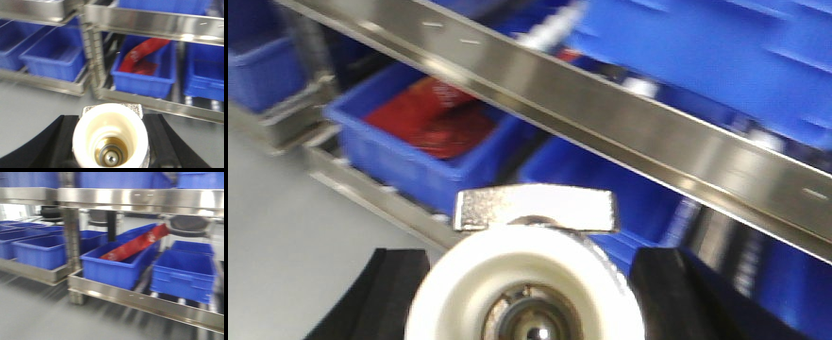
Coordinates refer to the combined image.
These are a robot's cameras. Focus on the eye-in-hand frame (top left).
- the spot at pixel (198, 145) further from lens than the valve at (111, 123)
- yes
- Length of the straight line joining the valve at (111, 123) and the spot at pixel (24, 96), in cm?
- approximately 139.1 cm
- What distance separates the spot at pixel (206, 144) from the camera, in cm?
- approximately 105.0 cm
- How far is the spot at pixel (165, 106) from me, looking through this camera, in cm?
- approximately 107.1 cm
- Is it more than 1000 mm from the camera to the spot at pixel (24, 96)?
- yes
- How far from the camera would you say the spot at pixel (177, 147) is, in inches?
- approximately 3.3 in
